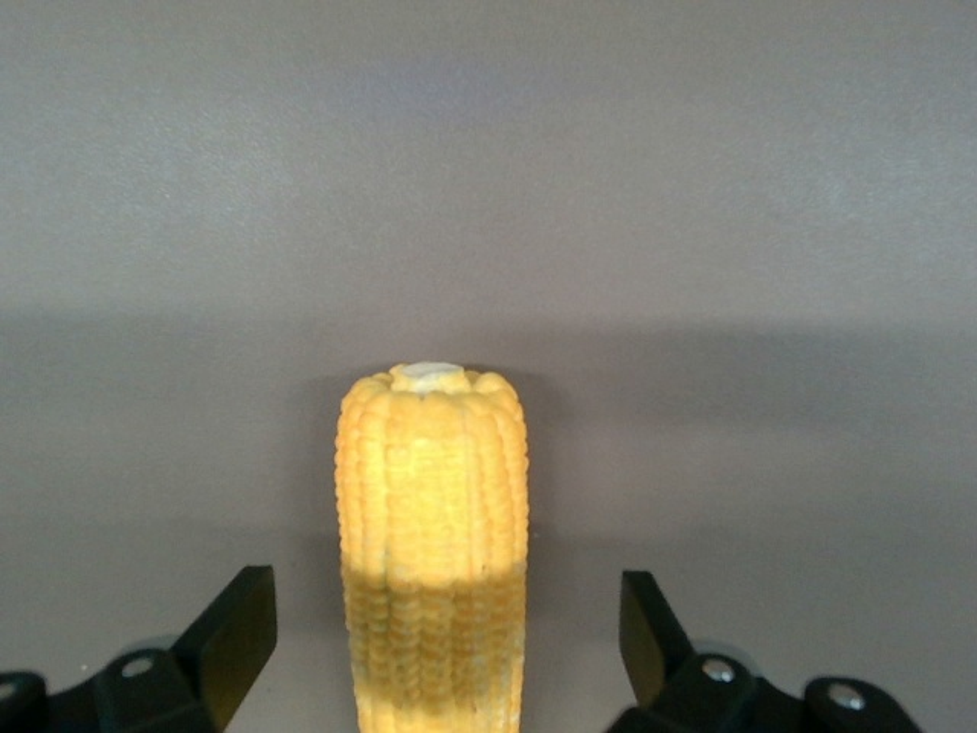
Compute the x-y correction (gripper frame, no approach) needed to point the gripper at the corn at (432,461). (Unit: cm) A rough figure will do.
0 cm to the left / 4 cm up.
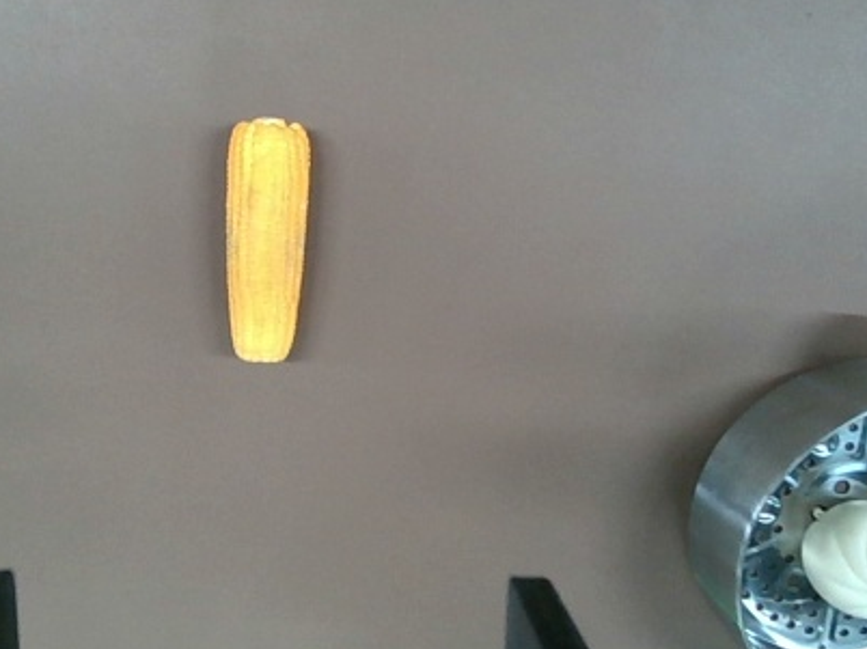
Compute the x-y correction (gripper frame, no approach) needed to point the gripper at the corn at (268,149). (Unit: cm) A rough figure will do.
2 cm to the left / 11 cm up.
